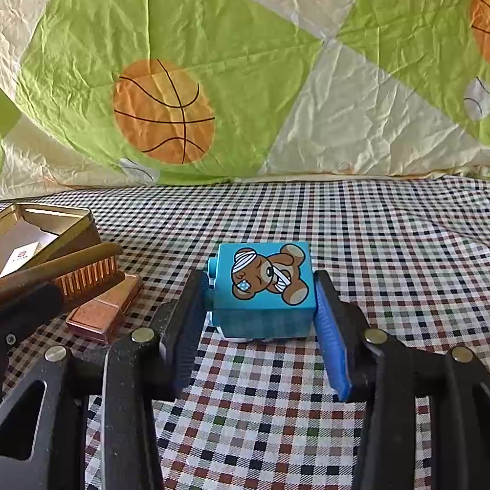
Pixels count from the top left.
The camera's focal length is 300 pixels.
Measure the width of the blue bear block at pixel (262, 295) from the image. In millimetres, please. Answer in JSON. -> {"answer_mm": 39}
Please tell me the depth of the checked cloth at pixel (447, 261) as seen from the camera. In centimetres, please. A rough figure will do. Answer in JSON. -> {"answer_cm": 25}
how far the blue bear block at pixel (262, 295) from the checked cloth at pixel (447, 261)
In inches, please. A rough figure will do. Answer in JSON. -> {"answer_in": 9}
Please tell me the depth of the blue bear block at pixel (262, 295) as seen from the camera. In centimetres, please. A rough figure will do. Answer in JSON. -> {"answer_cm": 11}
